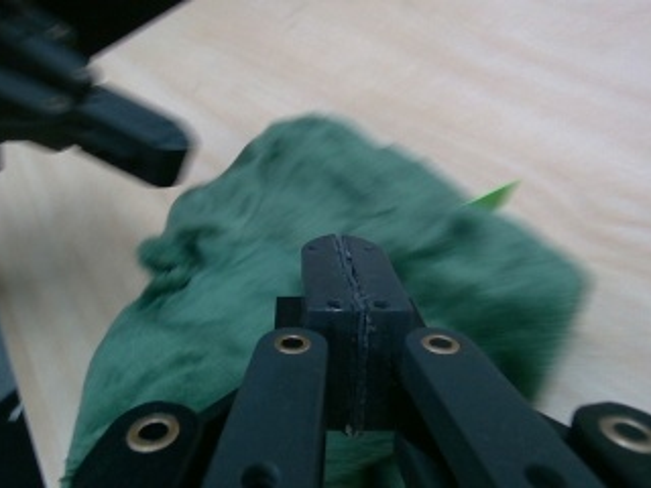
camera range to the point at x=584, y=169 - 8.5 in
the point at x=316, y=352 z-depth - 2.7 in
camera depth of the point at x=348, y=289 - 3.4 in
